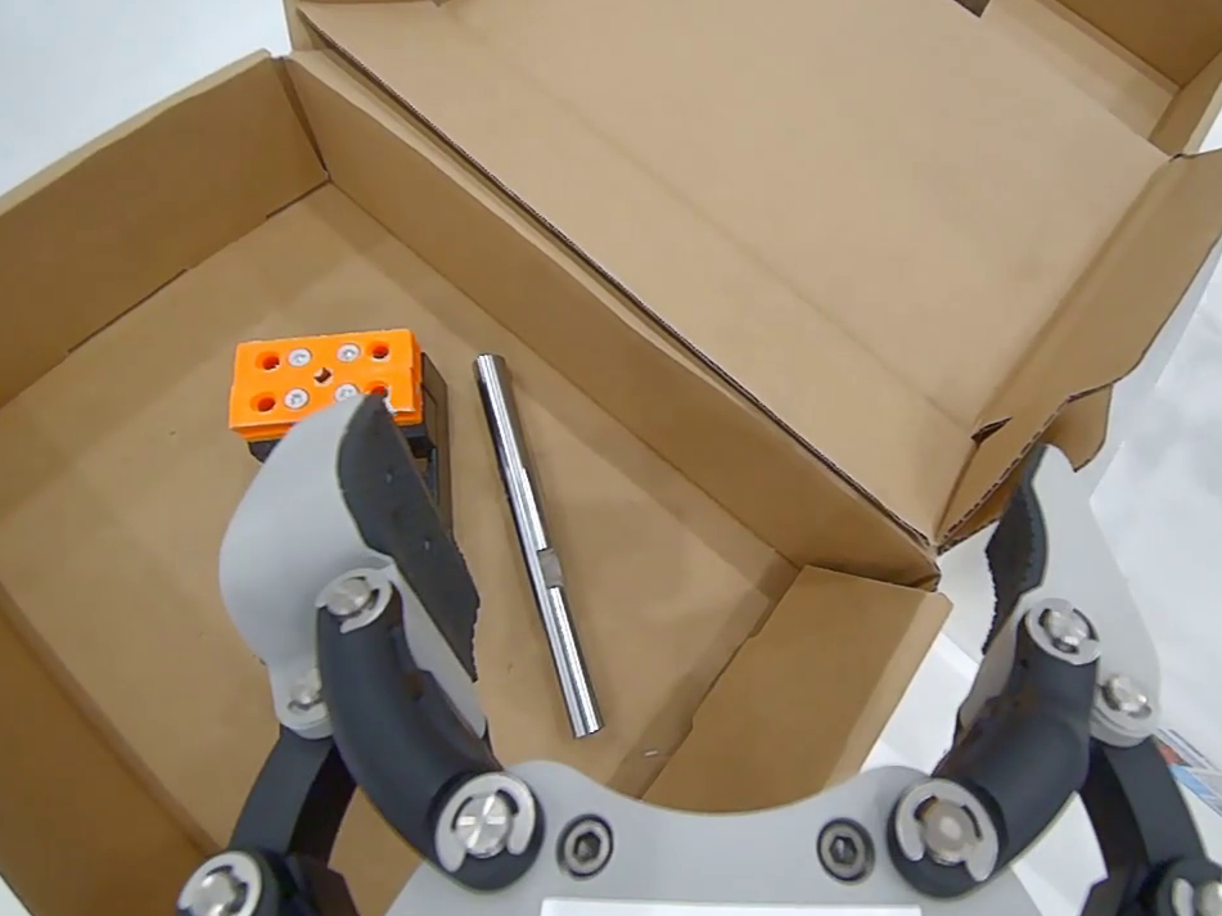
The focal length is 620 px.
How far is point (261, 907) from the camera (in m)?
0.06
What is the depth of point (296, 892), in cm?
6.5
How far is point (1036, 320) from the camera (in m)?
0.26
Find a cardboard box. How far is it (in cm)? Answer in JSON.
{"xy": [793, 238], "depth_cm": 25.5}
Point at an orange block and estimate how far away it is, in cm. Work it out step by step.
Location: (279, 379)
Edge pixels: (230, 393), (421, 376)
Size in pixels = √((421 − 230)² + (393 − 376)²) = 192 px
True size ≈ 6.0 cm
Depth = focal length × true size ÷ size in pixels = 620 × 6.0 ÷ 192 = 19.4 cm
